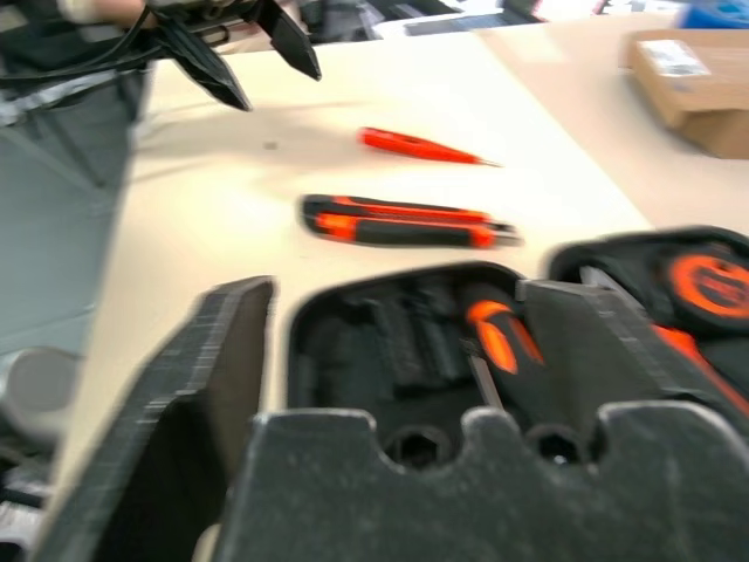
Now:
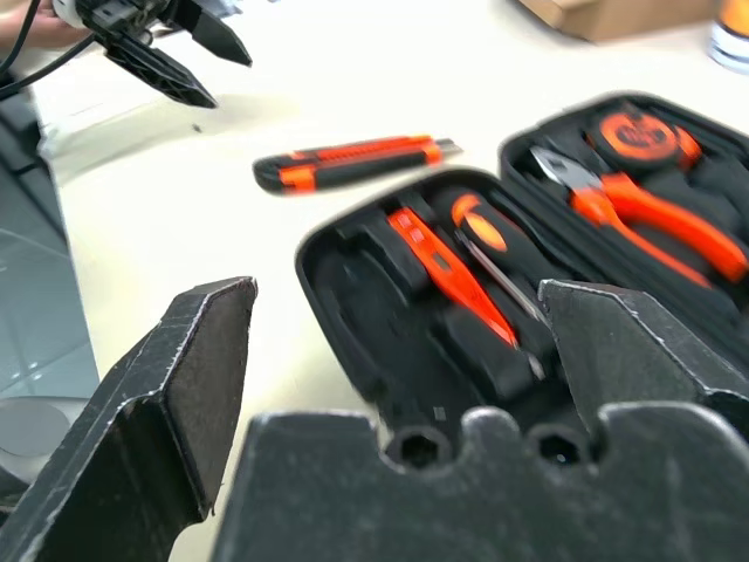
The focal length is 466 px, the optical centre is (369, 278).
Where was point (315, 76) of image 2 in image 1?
[399, 123]
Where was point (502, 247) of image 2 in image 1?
[510, 368]
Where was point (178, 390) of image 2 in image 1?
on the gripper
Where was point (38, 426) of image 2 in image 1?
[50, 379]
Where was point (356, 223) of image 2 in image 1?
[364, 293]
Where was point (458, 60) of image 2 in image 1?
[550, 141]
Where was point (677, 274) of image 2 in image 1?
hidden
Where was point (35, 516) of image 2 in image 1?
on the gripper
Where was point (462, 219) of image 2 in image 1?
[475, 324]
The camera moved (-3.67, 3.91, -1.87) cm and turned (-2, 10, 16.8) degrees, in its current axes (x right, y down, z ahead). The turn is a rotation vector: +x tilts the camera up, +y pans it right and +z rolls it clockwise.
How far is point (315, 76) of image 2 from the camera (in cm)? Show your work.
In image 1: (399, 123)
Lens distortion: small
Without the rotation = (399, 123) rotated by (2, -10, -16.8) degrees = (269, 113)
Shift in x = 269 - 315 = -46 px
Pixels from centre = 269 - 369 = -100 px
Depth = (focal length × move right - pixels from centre × move ahead) / shift = (466 × (-3.67) - (-100) × (-1.87)) / (-46) = (-1710.22 - 187) / (-46) = -1897.22 / (-46) = 41.2 cm
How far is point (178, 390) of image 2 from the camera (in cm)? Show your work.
In image 1: it moves with the camera, so can't triangulate
Estimated depth ≈ 6.2 cm
